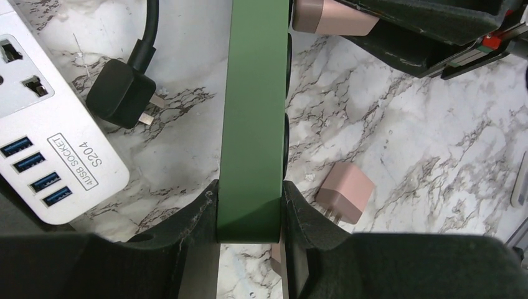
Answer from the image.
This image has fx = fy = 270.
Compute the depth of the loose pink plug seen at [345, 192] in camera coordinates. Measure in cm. about 24.1 cm
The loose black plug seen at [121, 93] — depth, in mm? about 153 mm
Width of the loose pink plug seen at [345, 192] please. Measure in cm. about 4.5 cm
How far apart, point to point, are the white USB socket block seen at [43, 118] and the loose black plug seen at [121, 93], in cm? about 3.9 cm
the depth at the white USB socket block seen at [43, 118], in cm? about 13.9 cm
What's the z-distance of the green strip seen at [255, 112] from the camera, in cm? about 12.7 cm
